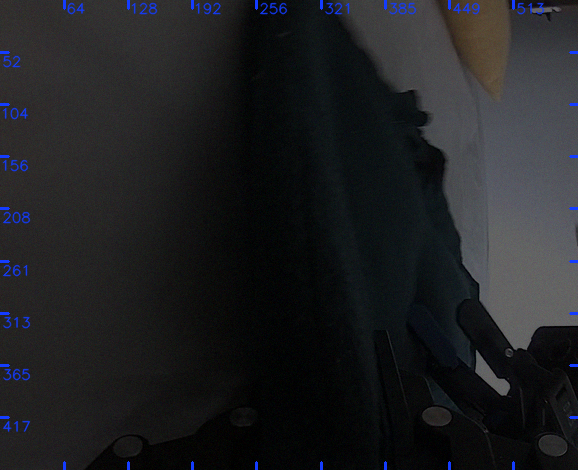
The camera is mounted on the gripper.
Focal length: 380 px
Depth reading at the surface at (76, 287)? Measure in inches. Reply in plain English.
The surface at (76, 287) sits about 4.3 in away.
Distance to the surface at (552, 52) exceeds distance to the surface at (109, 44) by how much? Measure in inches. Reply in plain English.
By about 60.7 in.
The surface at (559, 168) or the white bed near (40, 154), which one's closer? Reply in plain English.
The nearer one is the white bed near (40, 154).
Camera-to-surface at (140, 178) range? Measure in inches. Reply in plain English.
The camera is 5.2 in from the surface at (140, 178).
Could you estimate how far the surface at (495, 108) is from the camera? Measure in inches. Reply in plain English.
That's 70.2 in.
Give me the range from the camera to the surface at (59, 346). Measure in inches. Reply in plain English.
Approximately 4.0 in.
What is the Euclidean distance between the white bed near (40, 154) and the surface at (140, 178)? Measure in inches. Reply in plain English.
My estimate is 1.6 in.
